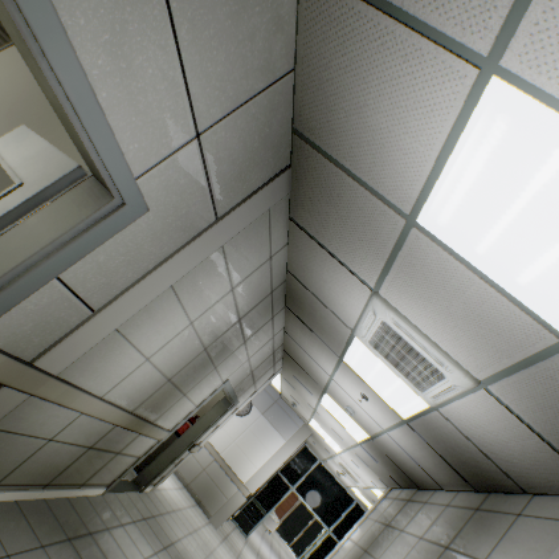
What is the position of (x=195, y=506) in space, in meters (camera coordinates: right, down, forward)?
(-2.00, 5.38, 9.86)

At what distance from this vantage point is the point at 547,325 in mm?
2223

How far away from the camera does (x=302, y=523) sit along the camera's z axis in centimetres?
2451

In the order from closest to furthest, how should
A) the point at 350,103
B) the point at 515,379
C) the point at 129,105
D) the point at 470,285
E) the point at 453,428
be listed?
1. the point at 129,105
2. the point at 350,103
3. the point at 470,285
4. the point at 515,379
5. the point at 453,428

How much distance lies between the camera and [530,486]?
11.6ft

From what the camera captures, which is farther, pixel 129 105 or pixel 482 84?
pixel 129 105

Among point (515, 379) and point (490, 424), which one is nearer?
point (515, 379)

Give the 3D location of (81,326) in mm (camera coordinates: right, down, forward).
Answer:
(-1224, 291, 2564)

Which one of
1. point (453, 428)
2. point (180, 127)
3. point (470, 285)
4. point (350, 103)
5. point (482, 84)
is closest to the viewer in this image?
point (482, 84)

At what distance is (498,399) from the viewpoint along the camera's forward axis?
3052 mm

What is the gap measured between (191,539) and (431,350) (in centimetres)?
657

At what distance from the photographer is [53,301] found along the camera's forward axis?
2.27 meters

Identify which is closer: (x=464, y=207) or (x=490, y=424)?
(x=464, y=207)

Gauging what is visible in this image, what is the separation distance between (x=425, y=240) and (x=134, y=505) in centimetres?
597

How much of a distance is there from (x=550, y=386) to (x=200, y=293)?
2491 millimetres

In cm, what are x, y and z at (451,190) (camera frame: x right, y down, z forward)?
(83, -43, 211)

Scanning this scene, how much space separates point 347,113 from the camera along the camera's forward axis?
230 cm

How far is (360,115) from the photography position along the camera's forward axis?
2.24 metres

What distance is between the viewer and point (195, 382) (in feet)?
16.6

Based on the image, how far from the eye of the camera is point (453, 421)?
3.86m

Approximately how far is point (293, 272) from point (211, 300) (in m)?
1.08

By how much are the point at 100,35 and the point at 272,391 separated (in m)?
10.8

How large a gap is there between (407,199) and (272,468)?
386 inches
